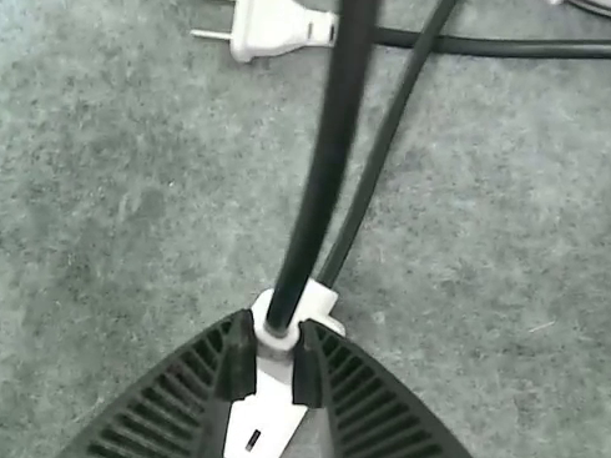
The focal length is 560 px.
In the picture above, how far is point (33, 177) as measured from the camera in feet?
0.63

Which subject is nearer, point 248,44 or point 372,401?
point 372,401

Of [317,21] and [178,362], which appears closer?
[178,362]

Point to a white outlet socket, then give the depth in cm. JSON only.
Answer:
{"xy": [264, 432], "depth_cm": 17.2}

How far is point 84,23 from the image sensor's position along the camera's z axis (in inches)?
7.56

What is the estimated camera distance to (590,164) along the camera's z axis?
0.543ft

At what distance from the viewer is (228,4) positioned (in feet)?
0.60

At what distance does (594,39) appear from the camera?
0.534 ft

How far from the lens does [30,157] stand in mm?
192

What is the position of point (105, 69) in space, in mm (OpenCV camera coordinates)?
(-67, -53, 190)

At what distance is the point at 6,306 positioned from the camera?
189 mm

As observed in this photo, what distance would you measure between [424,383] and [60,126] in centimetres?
14.6

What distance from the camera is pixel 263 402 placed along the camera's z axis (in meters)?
0.17

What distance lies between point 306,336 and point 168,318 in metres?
0.07

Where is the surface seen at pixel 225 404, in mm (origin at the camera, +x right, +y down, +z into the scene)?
(-15, 34, 108)

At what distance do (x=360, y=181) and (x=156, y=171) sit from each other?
0.219ft

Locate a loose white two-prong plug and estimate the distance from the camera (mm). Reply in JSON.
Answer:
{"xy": [268, 21], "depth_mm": 173}

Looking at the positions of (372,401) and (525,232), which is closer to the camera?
(372,401)

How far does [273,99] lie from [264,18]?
2.4 centimetres
